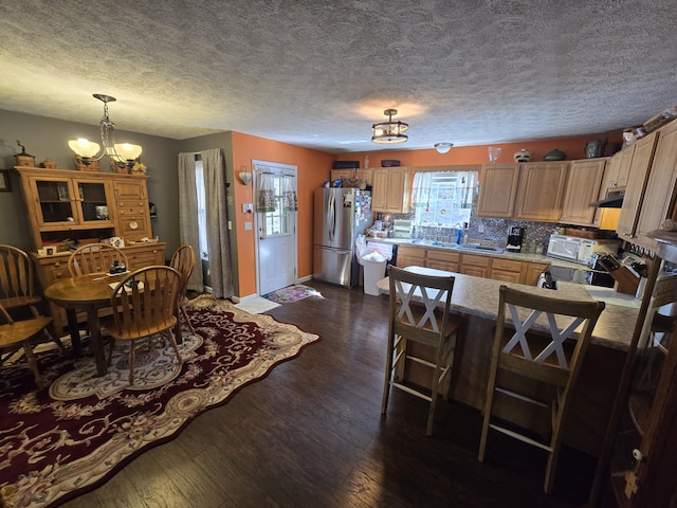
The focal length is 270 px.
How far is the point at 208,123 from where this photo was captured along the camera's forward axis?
331 cm

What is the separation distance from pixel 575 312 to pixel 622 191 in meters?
1.95

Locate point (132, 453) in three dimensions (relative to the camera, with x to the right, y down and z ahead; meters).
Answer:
(-1.31, 1.27, 1.72)

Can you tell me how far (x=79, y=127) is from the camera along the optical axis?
3479 mm

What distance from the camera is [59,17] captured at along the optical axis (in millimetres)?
1305

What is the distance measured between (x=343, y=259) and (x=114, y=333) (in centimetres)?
336

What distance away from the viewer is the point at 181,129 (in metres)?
3.72

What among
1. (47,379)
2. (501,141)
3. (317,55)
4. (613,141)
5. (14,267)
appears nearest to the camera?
(317,55)

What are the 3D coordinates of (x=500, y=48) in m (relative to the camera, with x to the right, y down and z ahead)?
(0.88, -1.11, 1.46)

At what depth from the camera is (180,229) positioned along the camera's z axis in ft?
15.0

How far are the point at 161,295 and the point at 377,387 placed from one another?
2.08m

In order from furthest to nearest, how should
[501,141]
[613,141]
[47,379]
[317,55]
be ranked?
[501,141]
[613,141]
[47,379]
[317,55]

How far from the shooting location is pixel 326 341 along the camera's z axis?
3.12 meters

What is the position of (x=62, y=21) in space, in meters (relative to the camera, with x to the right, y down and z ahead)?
(-1.36, -1.15, 1.34)

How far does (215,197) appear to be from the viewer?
3947 mm

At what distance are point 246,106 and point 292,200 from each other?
7.09 feet

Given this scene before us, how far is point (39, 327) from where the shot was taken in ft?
7.74

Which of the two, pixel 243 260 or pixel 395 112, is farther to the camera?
pixel 243 260

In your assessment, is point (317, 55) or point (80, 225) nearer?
point (317, 55)

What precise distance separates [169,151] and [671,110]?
5548mm

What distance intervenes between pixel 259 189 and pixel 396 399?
338 centimetres

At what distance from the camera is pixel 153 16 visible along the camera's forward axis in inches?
50.3

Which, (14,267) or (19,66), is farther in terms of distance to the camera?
(14,267)
